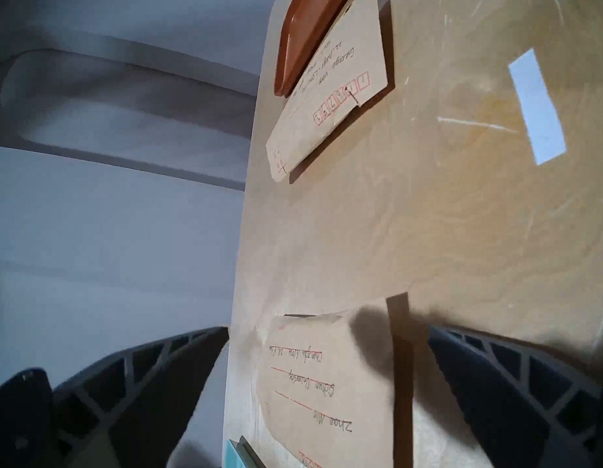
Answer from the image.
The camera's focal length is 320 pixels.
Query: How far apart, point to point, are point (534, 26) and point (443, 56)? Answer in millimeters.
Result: Somewhere around 51 mm.
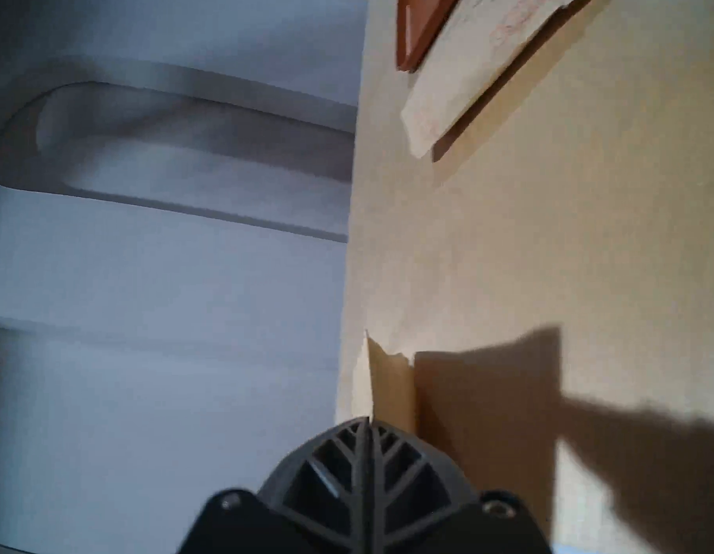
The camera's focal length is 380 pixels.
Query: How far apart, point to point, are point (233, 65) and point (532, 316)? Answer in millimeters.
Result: Somewhere around 2099 mm.
